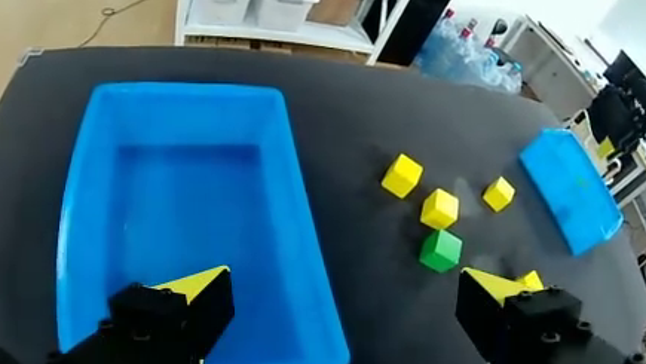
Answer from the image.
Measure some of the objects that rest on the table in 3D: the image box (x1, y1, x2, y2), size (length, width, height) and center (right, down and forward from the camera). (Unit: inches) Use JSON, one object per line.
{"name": "green cube", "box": [420, 230, 462, 273], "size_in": [1.5, 1.3, 1.1], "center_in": [4.6, 2.9, 11.8]}
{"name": "yellow cube", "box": [382, 155, 423, 199], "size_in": [1.3, 1.2, 1.1], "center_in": [3.3, -0.1, 13.3]}

